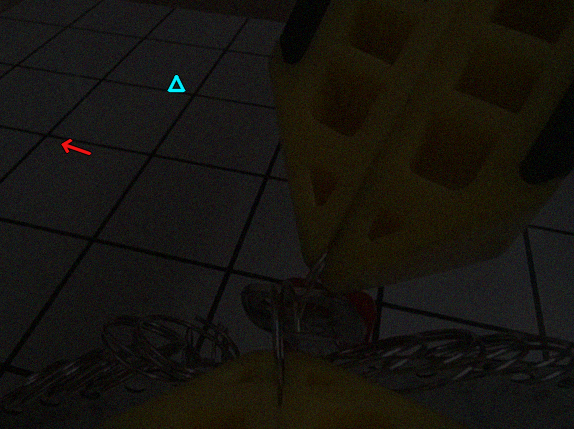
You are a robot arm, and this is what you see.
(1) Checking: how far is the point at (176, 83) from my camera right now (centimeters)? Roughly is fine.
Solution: 50 cm.
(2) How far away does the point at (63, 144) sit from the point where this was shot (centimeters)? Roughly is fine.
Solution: 42 cm.
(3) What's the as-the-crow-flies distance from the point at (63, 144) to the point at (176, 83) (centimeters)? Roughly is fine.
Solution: 14 cm.
